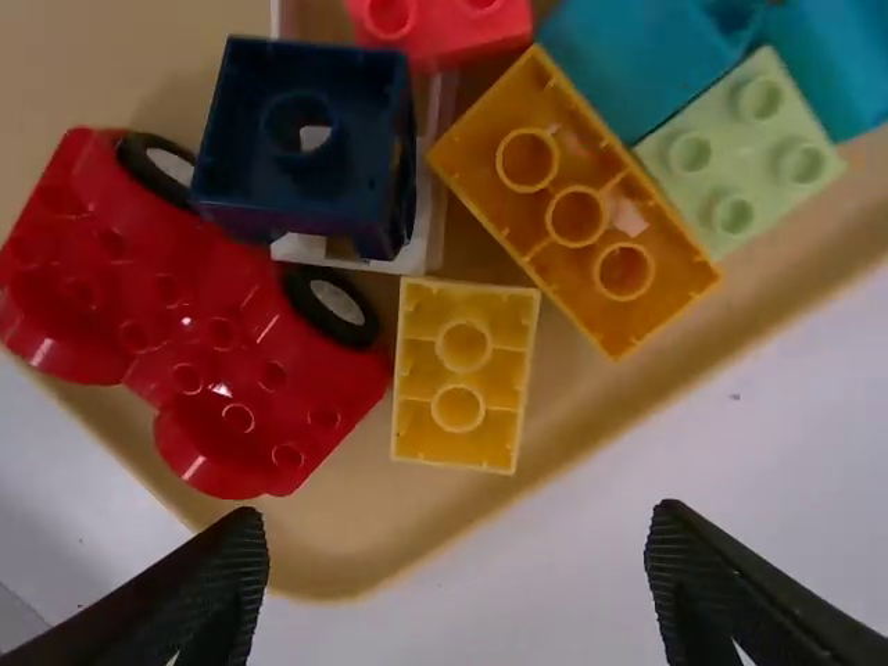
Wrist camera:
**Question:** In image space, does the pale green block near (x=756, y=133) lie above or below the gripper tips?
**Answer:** Above.

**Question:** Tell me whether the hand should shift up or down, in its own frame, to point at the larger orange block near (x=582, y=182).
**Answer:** Up.

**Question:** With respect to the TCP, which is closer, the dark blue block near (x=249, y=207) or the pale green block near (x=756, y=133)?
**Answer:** The dark blue block.

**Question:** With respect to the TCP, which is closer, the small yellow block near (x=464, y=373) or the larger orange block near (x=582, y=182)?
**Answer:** The small yellow block.

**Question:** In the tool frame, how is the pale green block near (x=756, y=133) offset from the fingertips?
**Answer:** 6.1 cm to the right, 6.2 cm up and 4.6 cm forward.

